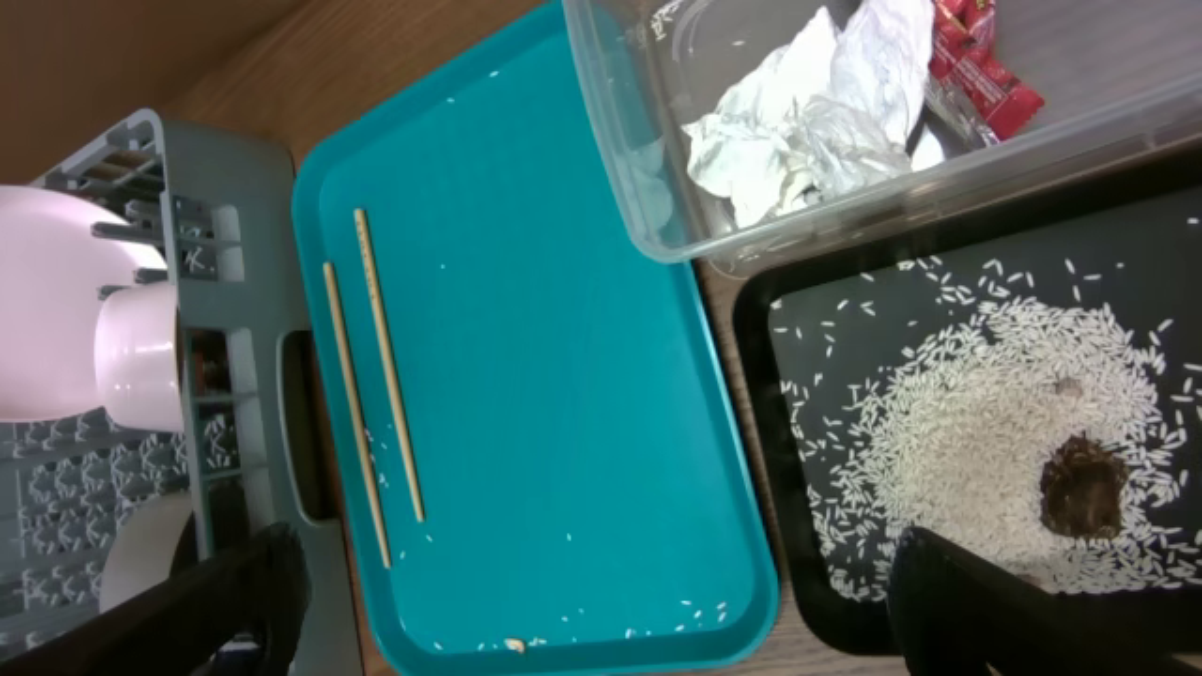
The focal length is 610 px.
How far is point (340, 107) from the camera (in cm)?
49.1
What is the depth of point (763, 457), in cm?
32.5
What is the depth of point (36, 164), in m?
0.683
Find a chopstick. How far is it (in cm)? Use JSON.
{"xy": [361, 215], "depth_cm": 46.9}
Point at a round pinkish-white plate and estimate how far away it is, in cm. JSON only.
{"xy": [61, 263], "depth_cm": 49.3}
